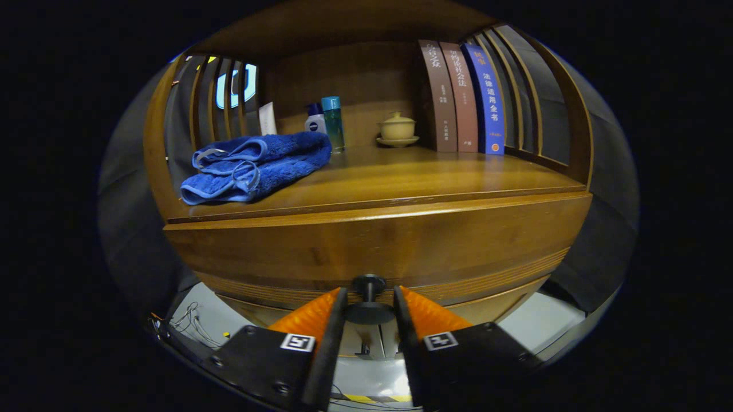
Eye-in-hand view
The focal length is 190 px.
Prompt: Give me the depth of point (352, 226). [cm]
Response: 10.8 cm.

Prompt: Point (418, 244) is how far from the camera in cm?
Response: 11.3 cm.

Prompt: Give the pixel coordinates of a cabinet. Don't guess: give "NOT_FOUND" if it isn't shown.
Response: (377, 240)

